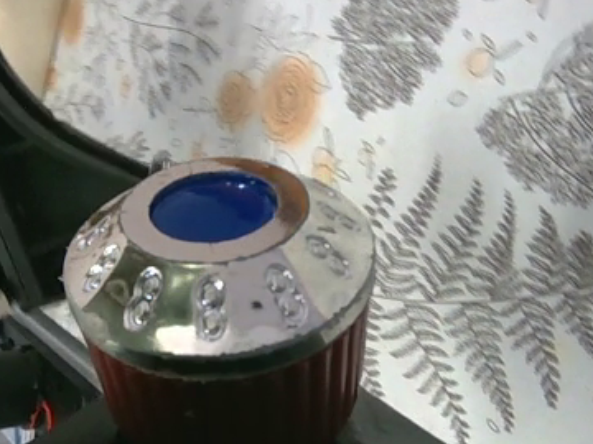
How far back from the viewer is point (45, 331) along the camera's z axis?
1.635 ft

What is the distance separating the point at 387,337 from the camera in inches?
9.83

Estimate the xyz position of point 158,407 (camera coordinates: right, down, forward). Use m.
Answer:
(-0.015, 0.020, 0.068)

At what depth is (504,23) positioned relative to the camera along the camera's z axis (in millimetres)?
220

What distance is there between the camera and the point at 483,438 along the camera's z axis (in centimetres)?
21.7

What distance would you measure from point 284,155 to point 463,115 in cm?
9.3

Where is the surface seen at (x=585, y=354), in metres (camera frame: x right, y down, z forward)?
(0.085, 0.039, 0.195)

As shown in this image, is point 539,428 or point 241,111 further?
point 241,111

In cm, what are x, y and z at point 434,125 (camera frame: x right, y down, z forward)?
(4.9, -3.4, 23.8)

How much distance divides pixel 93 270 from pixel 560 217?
0.551 feet

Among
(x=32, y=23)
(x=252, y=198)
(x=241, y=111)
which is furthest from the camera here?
(x=32, y=23)

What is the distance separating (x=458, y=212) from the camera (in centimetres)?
22.9

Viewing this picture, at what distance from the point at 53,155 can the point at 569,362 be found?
0.622 feet

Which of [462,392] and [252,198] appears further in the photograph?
[462,392]

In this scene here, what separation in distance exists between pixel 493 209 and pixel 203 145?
174mm

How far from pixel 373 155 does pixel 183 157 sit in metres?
0.138

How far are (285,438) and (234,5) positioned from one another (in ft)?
0.955

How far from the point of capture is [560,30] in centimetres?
20.6

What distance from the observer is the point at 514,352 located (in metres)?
0.211

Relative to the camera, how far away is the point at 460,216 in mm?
229

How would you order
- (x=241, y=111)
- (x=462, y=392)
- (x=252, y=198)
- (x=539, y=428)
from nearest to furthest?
1. (x=252, y=198)
2. (x=539, y=428)
3. (x=462, y=392)
4. (x=241, y=111)

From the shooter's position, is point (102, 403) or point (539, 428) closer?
point (102, 403)

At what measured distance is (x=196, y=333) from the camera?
0.209ft
